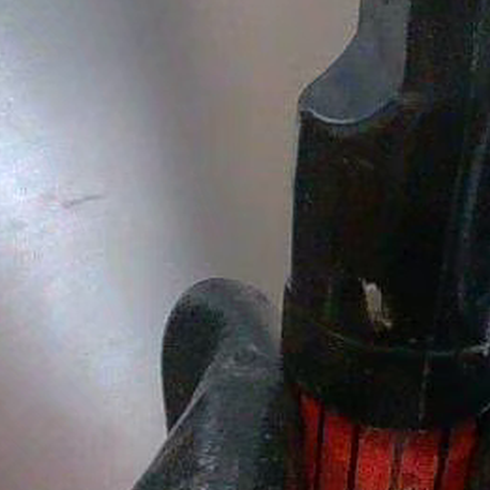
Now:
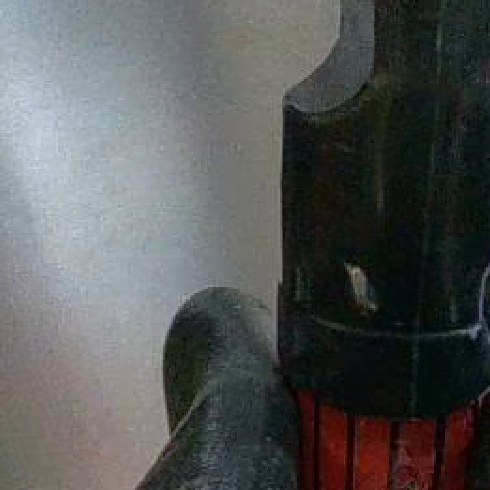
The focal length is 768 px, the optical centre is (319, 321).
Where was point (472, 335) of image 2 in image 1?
on the gripper
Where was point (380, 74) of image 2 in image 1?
on the gripper
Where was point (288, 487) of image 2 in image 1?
on the gripper
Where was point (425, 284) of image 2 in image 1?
on the gripper
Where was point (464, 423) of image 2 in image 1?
on the gripper
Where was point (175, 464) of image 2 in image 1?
on the gripper
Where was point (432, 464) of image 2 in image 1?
on the gripper
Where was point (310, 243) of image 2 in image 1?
on the gripper
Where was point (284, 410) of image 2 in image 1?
on the gripper
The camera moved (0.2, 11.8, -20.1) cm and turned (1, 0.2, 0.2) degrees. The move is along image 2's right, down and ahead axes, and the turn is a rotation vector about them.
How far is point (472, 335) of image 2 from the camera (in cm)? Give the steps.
Match in image 1: it moves with the camera, so can't triangulate
Depth ≈ 7.3 cm
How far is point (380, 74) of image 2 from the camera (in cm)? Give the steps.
Match in image 1: it moves with the camera, so can't triangulate
Depth ≈ 6.2 cm
